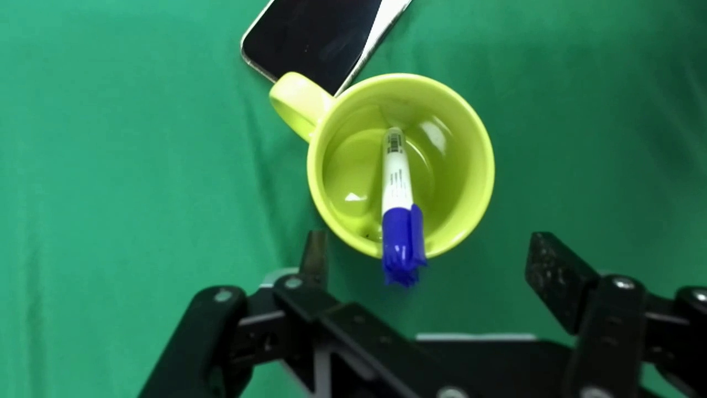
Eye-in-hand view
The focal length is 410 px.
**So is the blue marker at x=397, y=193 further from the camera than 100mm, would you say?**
Yes.

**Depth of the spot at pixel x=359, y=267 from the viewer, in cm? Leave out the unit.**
27.2

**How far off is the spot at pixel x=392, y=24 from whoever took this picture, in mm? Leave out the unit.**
278

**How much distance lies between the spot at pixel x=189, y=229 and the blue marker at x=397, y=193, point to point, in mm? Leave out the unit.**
150

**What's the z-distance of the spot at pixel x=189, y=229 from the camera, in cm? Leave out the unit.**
26.6

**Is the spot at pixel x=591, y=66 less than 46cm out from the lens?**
Yes.

